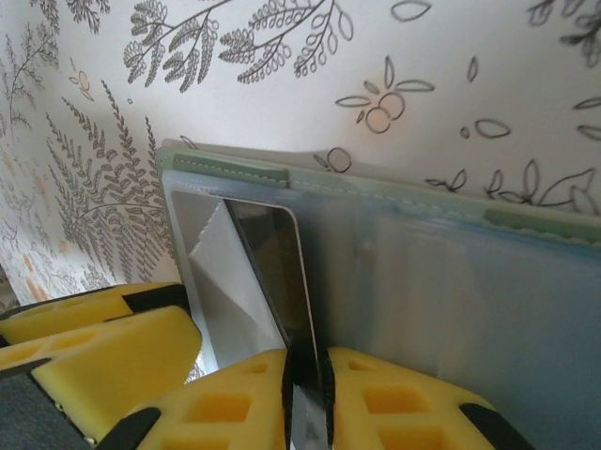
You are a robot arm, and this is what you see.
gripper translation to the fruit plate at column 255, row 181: not in view
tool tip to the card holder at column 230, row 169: 0.06 m
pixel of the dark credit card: column 278, row 272
